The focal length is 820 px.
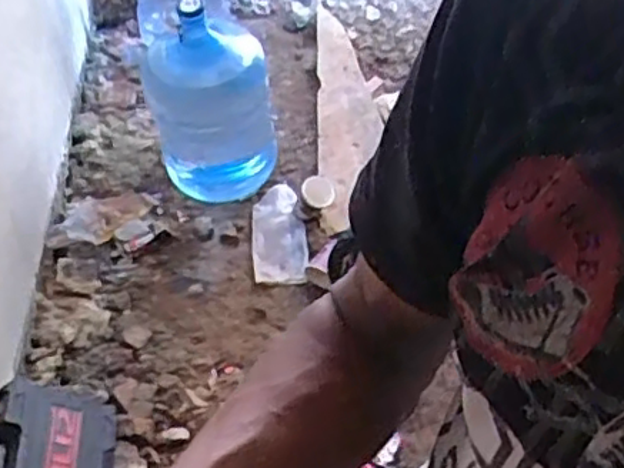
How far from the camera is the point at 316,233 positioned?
68.91 inches

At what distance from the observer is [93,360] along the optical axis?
160.8 centimetres

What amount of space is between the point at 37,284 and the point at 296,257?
540 millimetres

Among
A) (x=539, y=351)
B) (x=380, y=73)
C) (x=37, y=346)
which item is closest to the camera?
(x=539, y=351)

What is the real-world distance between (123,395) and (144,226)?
0.424 meters

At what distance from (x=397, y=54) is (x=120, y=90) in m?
0.739

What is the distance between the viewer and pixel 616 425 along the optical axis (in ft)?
0.827

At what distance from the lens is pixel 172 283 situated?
5.750ft

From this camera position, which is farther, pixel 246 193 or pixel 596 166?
pixel 246 193

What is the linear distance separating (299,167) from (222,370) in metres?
0.573

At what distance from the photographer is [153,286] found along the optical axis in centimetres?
174.4

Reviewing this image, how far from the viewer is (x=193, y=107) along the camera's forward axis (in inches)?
66.12

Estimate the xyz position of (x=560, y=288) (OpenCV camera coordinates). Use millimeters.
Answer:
(80, 18, 267)

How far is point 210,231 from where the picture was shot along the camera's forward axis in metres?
1.842

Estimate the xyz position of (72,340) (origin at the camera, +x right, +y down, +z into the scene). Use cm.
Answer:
(-48.4, 21.5, 163.3)

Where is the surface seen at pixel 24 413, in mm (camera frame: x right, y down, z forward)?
(-490, 306, 1378)

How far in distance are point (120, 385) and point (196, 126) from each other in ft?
1.840

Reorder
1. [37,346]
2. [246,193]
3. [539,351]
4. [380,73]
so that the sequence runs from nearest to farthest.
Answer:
1. [539,351]
2. [37,346]
3. [246,193]
4. [380,73]

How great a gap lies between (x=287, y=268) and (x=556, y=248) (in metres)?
1.468

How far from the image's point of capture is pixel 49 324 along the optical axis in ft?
5.383

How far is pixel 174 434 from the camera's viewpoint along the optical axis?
150.8 cm

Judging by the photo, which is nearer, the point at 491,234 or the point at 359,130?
the point at 491,234

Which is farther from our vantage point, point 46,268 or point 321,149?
point 321,149
